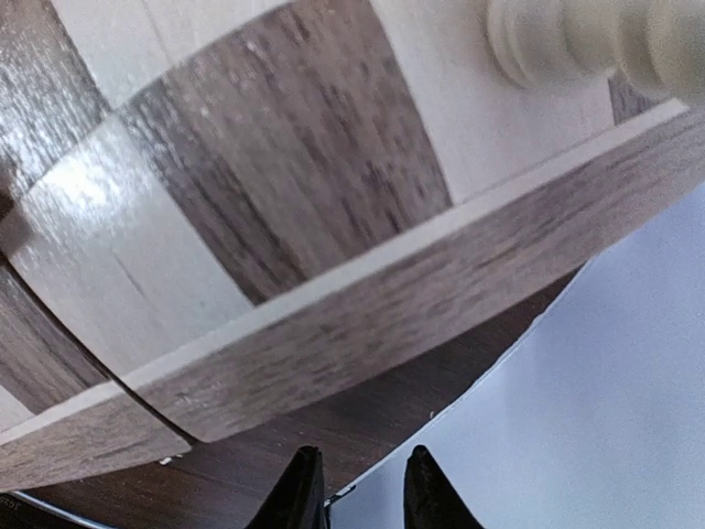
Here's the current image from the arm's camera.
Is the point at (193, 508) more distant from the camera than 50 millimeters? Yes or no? yes
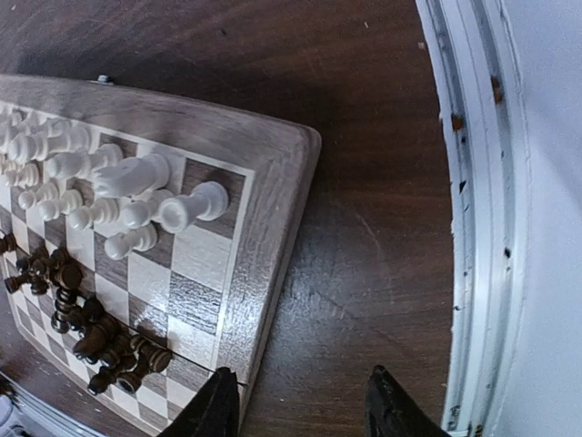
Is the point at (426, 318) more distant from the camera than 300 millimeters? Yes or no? no
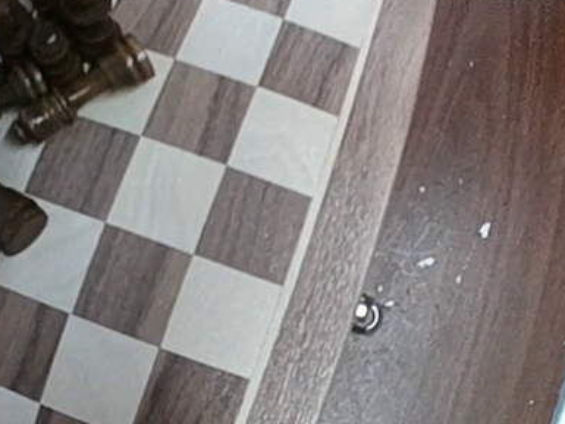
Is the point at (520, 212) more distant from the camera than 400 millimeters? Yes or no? no
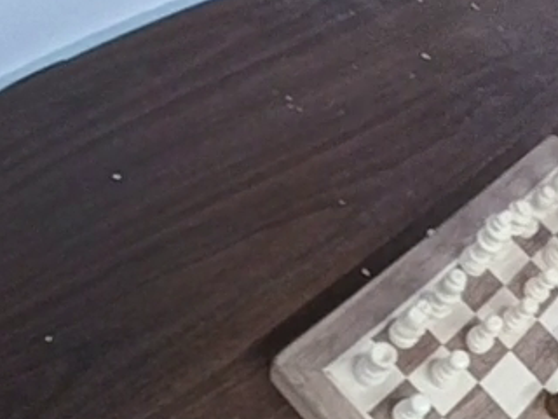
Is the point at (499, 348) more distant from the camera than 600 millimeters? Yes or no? no
